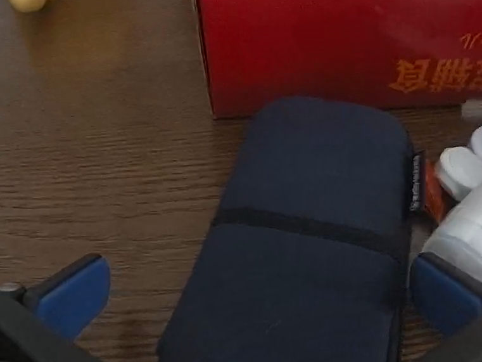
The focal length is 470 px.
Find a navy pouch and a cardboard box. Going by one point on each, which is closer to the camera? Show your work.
Navy pouch: pixel (293, 297), depth ≈ 13.8 cm
Cardboard box: pixel (416, 45), depth ≈ 20.2 cm
Comparison: 13.8 < 20.2
Closer to the camera: navy pouch
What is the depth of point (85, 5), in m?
0.33
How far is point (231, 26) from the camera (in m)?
0.19
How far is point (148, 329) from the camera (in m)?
0.16
